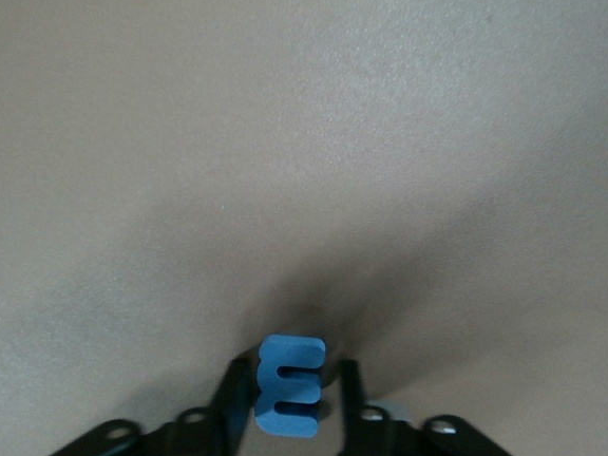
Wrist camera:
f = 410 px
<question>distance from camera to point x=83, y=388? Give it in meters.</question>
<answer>0.160 meters.</answer>
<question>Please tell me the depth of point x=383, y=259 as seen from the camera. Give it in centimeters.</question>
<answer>14.9 centimeters.</answer>
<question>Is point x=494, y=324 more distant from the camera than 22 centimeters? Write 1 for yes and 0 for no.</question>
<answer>0</answer>
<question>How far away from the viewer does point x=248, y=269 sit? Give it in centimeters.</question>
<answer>15.2 centimeters.</answer>
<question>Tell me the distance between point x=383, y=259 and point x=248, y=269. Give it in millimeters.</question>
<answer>50 millimeters.</answer>
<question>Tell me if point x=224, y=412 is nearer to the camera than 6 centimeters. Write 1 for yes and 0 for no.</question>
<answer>0</answer>
